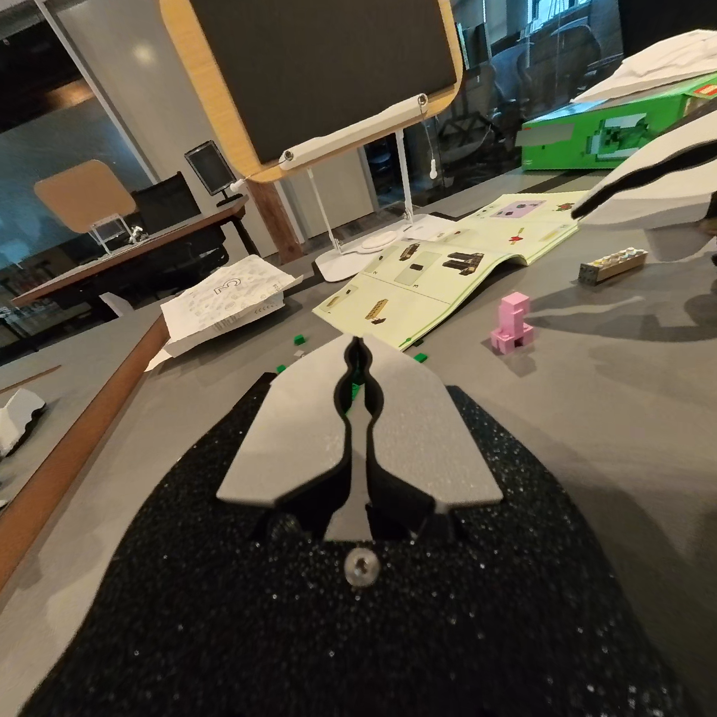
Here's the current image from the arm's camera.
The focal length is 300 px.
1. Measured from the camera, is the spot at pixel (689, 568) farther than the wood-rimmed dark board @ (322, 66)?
No
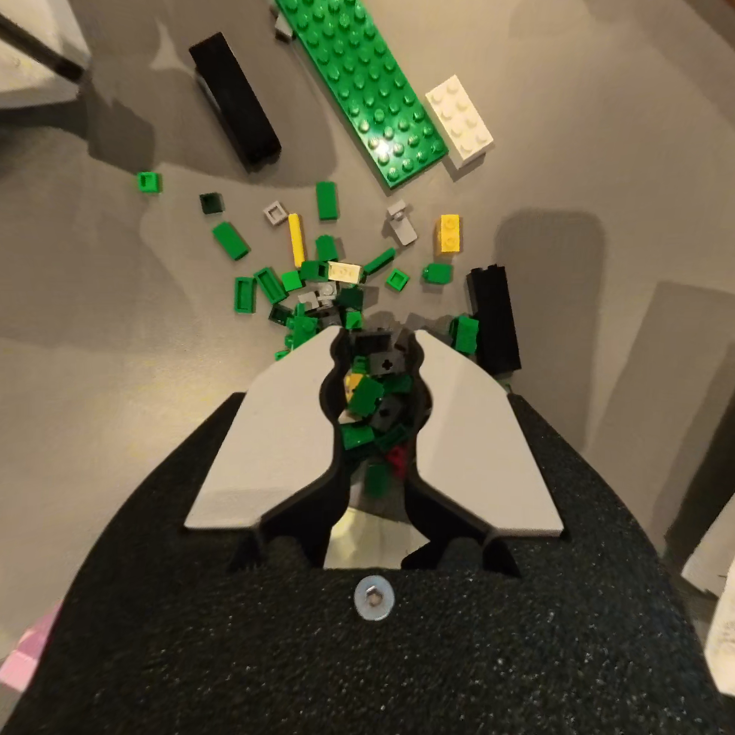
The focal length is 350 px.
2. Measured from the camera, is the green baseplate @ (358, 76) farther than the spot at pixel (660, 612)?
Yes
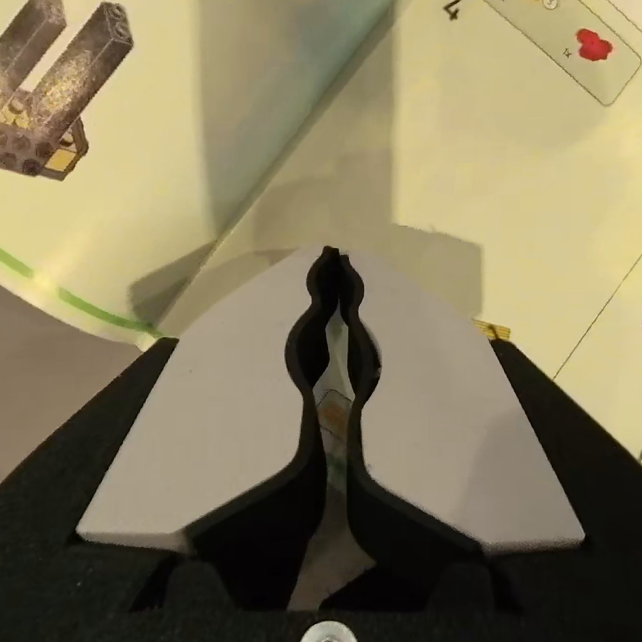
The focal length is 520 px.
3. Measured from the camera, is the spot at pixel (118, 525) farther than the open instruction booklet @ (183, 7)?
No
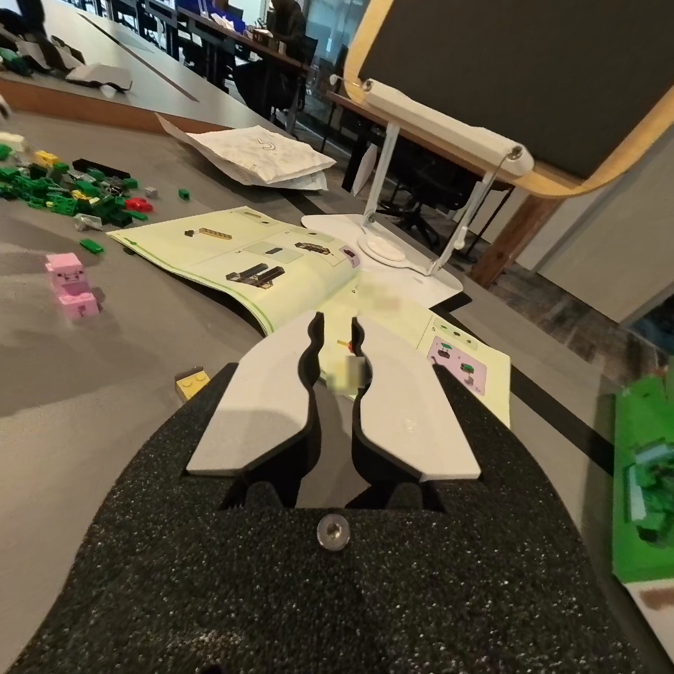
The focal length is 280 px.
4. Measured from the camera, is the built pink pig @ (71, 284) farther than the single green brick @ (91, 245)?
No
